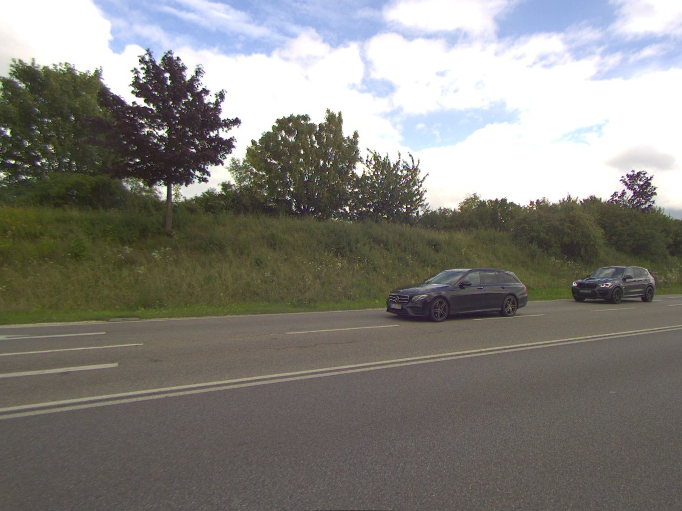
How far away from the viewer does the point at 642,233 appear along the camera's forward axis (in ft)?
117

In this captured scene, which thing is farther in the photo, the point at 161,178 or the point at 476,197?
the point at 476,197

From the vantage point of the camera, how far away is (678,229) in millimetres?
39365

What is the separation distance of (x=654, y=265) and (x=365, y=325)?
35043mm

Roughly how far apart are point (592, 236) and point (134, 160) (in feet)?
95.9

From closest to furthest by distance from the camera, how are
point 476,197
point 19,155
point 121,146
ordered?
point 121,146 → point 19,155 → point 476,197

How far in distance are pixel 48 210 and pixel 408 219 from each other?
22016 mm

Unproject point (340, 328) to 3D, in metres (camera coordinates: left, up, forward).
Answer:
(0.01, -1.61, 9.60)

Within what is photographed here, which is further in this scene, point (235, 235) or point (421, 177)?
point (421, 177)

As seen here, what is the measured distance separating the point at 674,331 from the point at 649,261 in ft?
104

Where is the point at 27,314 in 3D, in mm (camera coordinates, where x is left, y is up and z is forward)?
(8182, -1481, 11209)

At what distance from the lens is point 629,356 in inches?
271

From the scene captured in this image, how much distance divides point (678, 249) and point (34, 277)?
50.8m

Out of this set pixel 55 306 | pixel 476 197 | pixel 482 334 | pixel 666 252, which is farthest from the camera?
pixel 666 252

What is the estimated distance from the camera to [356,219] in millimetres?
30149

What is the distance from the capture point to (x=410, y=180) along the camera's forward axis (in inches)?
1223

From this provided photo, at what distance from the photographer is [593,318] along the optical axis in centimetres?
1182

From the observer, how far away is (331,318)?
37.2 ft

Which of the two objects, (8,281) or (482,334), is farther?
(8,281)

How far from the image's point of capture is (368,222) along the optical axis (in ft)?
81.1

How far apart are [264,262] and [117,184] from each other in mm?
10587

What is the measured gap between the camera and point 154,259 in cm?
1725

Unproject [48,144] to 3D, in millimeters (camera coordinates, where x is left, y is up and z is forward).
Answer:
(15202, 5555, 22353)
